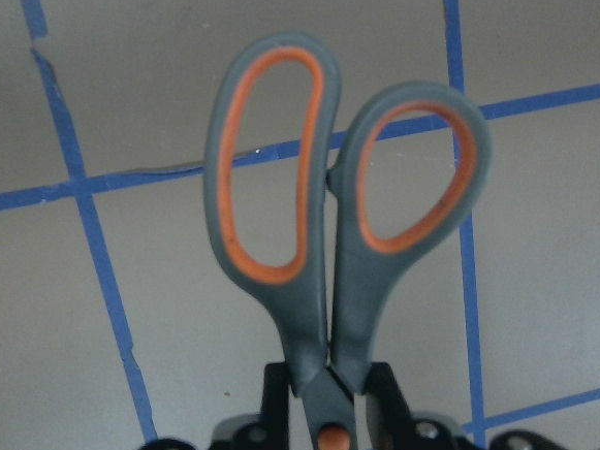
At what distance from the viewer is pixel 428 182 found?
0.320 meters

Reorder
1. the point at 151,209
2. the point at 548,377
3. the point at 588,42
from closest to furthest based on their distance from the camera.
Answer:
the point at 151,209
the point at 588,42
the point at 548,377

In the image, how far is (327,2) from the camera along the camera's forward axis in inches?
11.08

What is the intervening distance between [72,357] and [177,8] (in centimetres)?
22.5

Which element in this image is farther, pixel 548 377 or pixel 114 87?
pixel 548 377

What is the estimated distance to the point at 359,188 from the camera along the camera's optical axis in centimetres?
13.4

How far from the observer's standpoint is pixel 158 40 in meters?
0.270

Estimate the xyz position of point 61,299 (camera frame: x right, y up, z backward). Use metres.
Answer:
(-0.149, -0.047, -0.296)

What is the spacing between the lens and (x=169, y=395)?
0.325 m

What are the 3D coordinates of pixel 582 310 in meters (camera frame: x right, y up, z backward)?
(0.214, -0.064, -0.366)

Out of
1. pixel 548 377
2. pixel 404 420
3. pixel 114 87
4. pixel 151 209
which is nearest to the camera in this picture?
pixel 404 420

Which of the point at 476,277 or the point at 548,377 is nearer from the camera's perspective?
the point at 476,277

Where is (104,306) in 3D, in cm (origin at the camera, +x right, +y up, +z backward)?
(-12.4, -5.1, -30.2)

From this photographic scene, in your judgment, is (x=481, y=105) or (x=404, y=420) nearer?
(x=404, y=420)

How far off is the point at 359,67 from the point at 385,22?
3.1 cm

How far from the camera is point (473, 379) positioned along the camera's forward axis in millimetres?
364

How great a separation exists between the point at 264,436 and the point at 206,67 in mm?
223

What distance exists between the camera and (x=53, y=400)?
311 millimetres

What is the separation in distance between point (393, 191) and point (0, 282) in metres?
0.252

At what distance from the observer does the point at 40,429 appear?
31.5cm

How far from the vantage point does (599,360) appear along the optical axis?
14.99 inches

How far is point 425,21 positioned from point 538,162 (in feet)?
0.408

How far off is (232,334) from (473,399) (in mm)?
193
